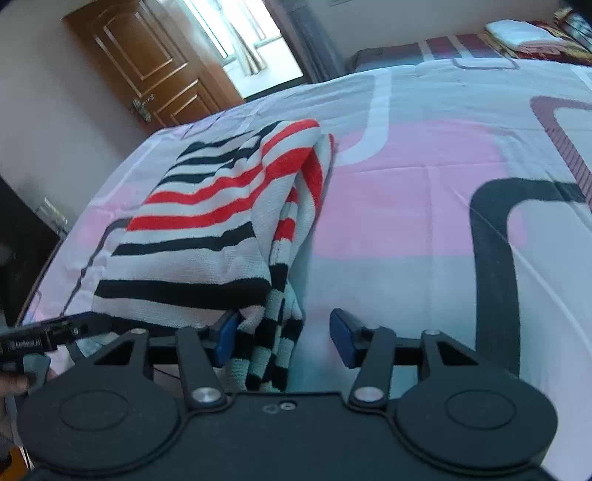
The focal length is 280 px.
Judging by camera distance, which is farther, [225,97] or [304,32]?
[225,97]

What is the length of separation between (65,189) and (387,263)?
1.854 m

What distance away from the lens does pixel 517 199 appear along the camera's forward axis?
0.562 feet

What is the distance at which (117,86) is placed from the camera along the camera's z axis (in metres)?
1.300

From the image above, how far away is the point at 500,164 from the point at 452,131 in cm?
7.8

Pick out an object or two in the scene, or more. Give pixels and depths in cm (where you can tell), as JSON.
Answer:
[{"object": "garment", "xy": [218, 218]}, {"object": "wooden door", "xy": [147, 70], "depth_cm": 142.6}]

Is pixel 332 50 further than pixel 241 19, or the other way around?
pixel 241 19

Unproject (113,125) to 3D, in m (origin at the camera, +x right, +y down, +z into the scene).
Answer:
(-1.175, -0.839, 1.405)

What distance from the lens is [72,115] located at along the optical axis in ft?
3.800

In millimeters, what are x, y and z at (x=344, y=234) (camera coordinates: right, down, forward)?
(48, -16, 242)

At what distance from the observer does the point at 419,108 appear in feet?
0.987

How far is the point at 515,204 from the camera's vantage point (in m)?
0.171

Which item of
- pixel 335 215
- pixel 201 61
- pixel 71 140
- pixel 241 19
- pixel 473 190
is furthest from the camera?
pixel 241 19

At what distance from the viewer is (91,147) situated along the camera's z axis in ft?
4.341

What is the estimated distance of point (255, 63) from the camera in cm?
267.5

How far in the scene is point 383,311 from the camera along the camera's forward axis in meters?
0.184

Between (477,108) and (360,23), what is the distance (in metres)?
1.493

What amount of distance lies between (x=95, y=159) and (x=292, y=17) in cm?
151.6
